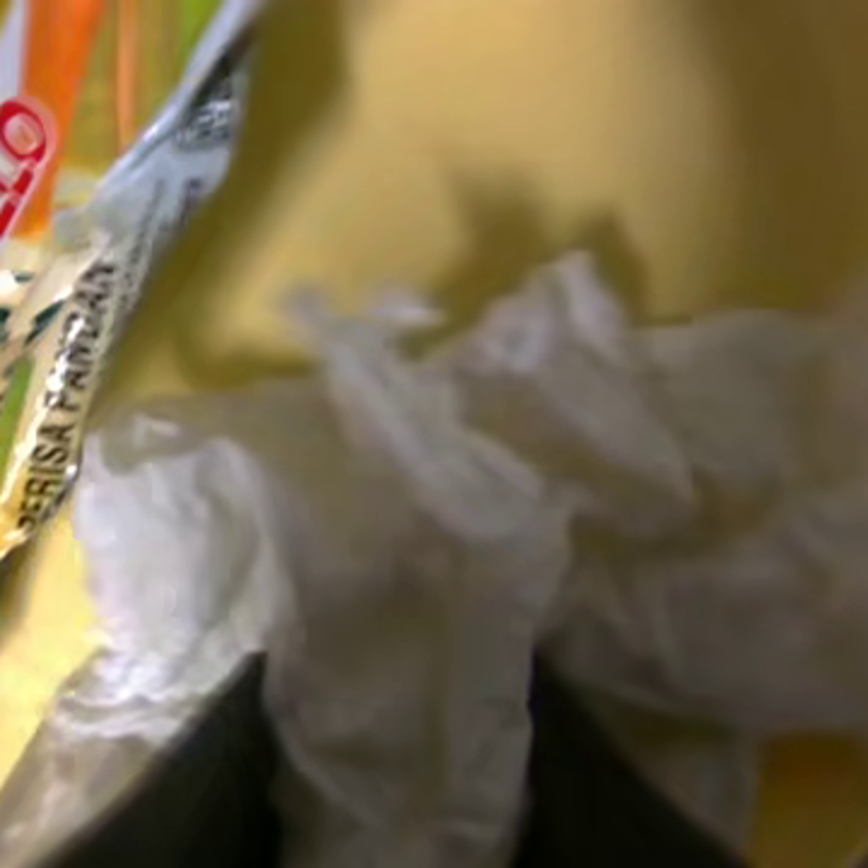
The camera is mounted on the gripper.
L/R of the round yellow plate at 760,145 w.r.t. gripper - right
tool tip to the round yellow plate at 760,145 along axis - 0.7 inches
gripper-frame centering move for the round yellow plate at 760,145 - 1.6 inches to the right, 2.5 inches up
